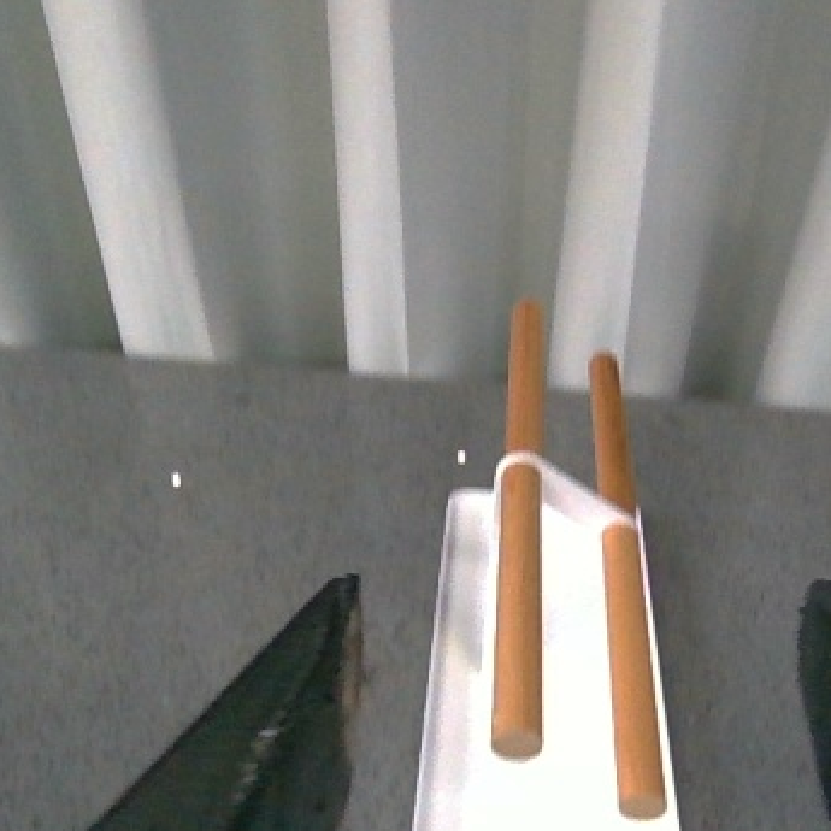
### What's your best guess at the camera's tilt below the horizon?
36 deg.

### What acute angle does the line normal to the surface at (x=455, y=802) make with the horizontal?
88 deg.

